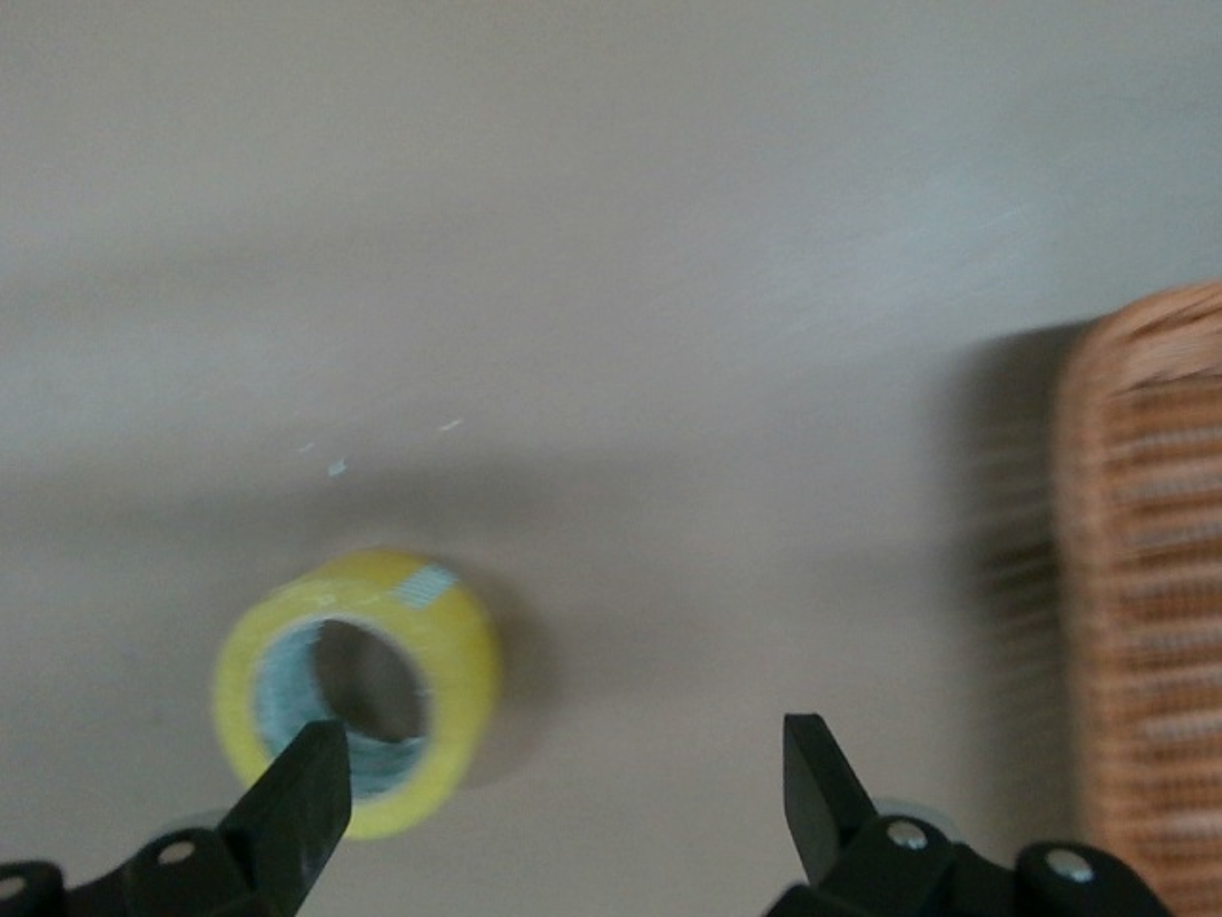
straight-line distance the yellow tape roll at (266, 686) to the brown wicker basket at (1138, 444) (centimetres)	35
